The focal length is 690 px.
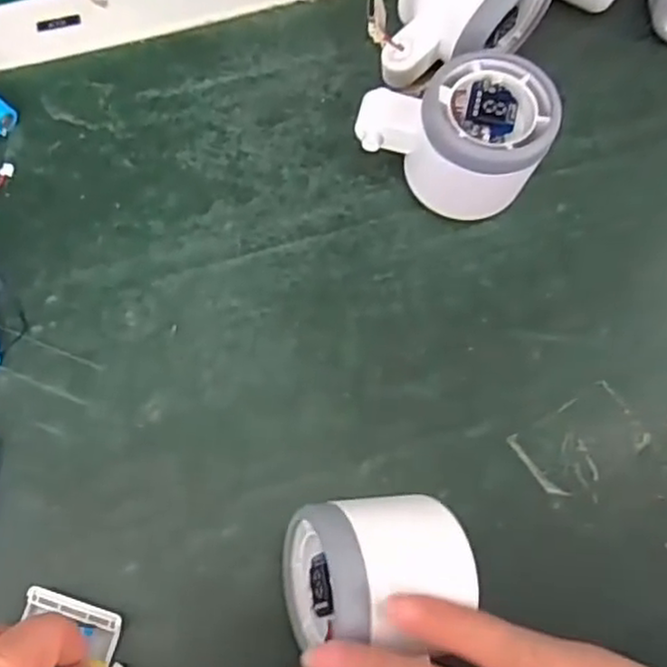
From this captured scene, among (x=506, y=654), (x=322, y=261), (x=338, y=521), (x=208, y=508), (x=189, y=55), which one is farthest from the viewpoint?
(x=189, y=55)

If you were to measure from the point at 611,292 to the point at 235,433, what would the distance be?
0.191 metres

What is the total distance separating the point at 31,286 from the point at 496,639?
24.7 cm

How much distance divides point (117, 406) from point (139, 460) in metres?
0.027

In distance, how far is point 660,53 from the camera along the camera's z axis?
15.87 inches

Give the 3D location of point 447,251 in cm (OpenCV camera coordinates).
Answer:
(5.5, -4.0, 34.9)

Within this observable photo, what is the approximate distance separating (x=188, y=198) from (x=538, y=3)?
20.0 centimetres

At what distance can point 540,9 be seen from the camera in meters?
0.370

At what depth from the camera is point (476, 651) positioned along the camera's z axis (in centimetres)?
20.8

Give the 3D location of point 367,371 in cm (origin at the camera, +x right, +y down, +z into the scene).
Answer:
(1.5, 1.8, 32.0)

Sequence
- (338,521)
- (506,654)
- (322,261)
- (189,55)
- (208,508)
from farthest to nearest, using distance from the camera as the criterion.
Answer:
1. (189,55)
2. (322,261)
3. (208,508)
4. (338,521)
5. (506,654)

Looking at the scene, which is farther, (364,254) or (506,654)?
(364,254)

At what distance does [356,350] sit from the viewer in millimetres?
323

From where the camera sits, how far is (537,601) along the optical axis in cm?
29.0

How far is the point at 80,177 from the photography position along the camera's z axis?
0.338 m

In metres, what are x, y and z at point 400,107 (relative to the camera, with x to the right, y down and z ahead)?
(0.031, -0.107, 0.339)

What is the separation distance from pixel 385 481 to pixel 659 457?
0.123m

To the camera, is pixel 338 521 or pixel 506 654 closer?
pixel 506 654

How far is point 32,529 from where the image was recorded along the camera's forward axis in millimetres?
276

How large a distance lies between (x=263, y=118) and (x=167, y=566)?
0.229 metres

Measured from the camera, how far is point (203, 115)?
1.183ft

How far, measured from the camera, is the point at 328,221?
34.7 centimetres

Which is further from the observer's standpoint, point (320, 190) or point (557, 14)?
point (557, 14)
